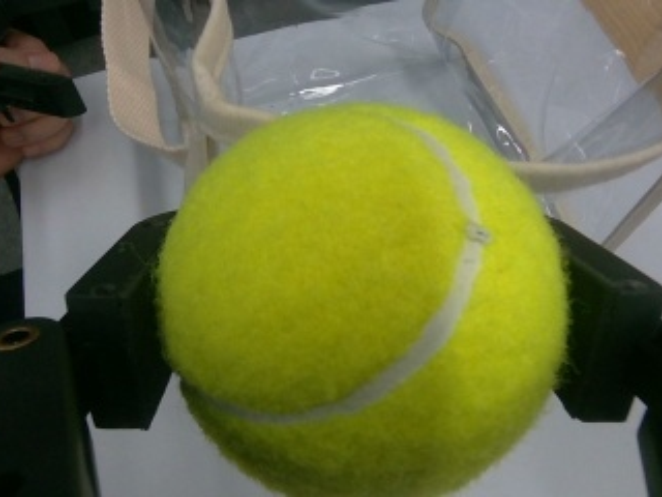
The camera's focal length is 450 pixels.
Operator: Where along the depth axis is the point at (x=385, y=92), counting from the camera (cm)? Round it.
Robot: That's 37 cm.
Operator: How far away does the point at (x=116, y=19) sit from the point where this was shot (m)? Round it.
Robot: It's roughly 0.18 m from the lens.
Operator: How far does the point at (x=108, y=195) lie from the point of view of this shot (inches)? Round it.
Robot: Somewhere near 13 in.
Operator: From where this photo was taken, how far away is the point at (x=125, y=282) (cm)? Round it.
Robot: Maybe 7 cm.
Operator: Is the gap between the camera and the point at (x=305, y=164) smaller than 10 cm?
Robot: Yes.
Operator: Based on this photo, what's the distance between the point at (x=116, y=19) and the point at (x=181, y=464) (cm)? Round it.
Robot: Close to 24 cm.
